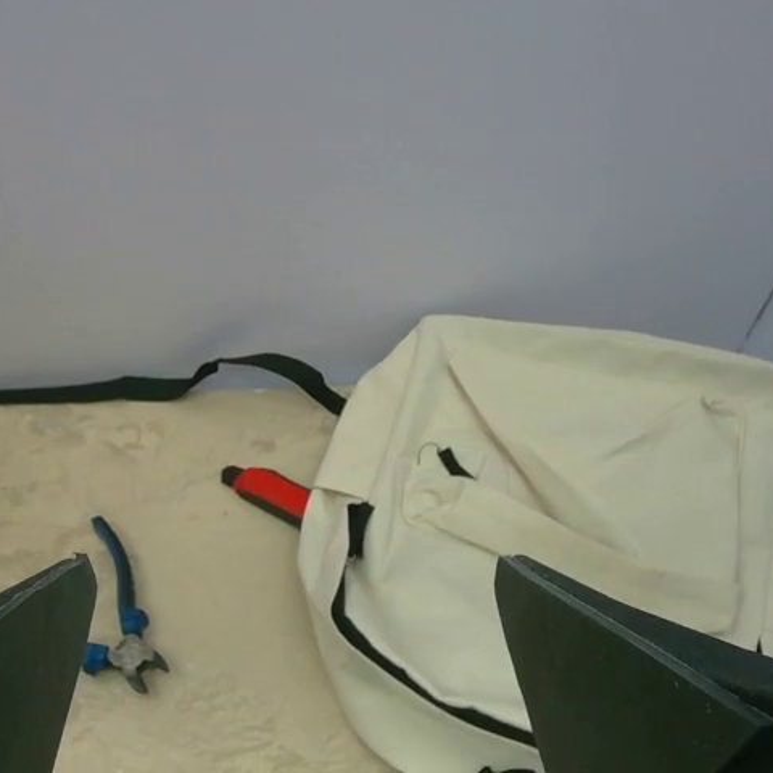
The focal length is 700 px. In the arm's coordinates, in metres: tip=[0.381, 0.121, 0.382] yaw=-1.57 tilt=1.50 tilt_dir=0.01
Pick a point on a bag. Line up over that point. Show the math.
Bag: pixel (603, 451)
Where the gripper would land: below the picture
Gap right in the picture ~ 0.219 m
Gap up in the picture ~ 0.259 m
Picture right, in the arm's axes = (cos(yaw), sin(yaw)) = (cos(-1.57), sin(-1.57)) = (0.001, -1.000)
Picture up, in the arm's axes = (-sin(yaw), cos(yaw)) = (1.000, 0.001)
Move = gap right * picture right + gap up * picture up = 0.219 * (0.001, -1.000) + 0.259 * (1.000, 0.001) = (0.259, -0.219) m
New position = tip + move = (0.381, 0.121) + (0.259, -0.219) = (0.640, -0.098) m
Distance to move = sqrt(0.259**2 + (-0.219)**2) = 0.339 m
Already lined up (within 0.02 m)? 0.339 >= 0.02, so no
